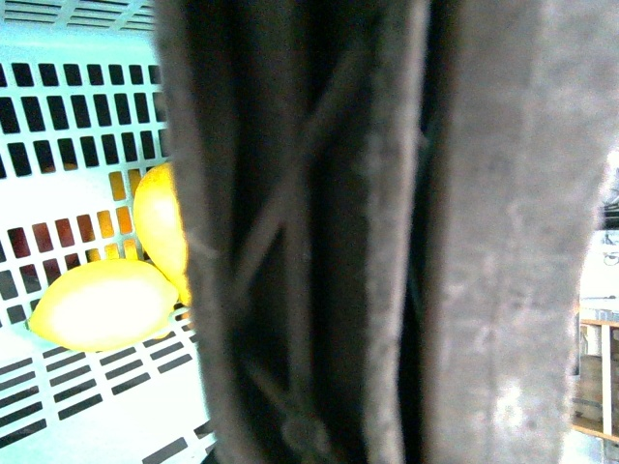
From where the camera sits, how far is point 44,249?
25.7cm

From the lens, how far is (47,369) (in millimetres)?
253

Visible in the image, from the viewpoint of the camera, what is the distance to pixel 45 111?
23.6cm

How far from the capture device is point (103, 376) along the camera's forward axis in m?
0.252

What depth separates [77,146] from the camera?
9.91 inches

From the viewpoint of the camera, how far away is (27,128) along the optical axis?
0.233 metres

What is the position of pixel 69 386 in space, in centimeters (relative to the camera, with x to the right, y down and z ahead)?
(-15.4, 9.5, 24.5)

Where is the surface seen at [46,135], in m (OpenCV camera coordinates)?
(-0.164, -0.064, 0.240)

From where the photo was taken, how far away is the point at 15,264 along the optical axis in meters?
0.249

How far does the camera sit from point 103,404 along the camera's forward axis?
0.776 feet

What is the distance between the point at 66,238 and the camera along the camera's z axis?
0.863 feet
